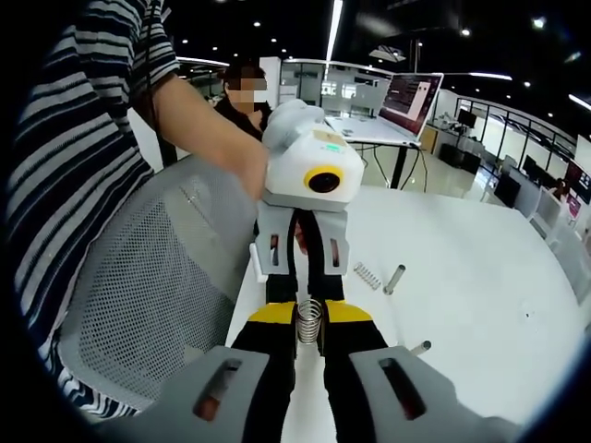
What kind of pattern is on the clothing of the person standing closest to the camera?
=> Dark and white stripes
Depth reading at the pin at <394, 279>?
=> 9.5 inches
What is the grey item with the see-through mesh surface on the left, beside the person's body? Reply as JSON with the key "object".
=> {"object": "chair"}
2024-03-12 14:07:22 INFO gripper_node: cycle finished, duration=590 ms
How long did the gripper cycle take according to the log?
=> 590 ms
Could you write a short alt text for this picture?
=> A gripper holds a small coil spring over a white table in an office, with a person in a striped top alongside.
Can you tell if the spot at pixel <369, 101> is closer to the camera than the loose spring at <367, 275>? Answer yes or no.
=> no
